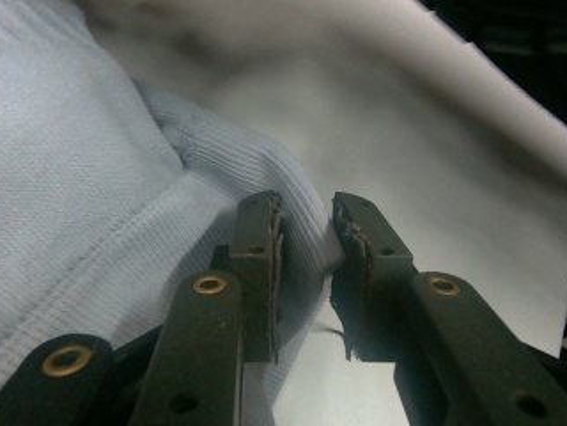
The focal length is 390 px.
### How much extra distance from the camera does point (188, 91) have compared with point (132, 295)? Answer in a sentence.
Subtracting the depth of point (132, 295) from that of point (188, 91) gives 5.8 centimeters.

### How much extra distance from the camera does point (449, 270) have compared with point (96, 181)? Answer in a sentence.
Subtracting the depth of point (96, 181) from that of point (449, 270) gives 5.9 centimeters.

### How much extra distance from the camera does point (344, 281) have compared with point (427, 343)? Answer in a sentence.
Subtracting the depth of point (427, 343) from that of point (344, 281) gives 3.1 centimeters.

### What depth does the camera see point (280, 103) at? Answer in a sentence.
The distance between the lens and point (280, 103) is 15.5 centimeters.

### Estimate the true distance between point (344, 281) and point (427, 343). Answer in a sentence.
Point (344, 281) and point (427, 343) sit about 3.2 centimeters from each other.

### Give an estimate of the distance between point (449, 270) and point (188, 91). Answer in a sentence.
The straight-line distance between point (449, 270) and point (188, 91) is 12.1 centimeters.

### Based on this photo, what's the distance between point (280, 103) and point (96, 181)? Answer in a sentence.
The real-world distance between point (280, 103) and point (96, 181) is approximately 8.6 centimeters.

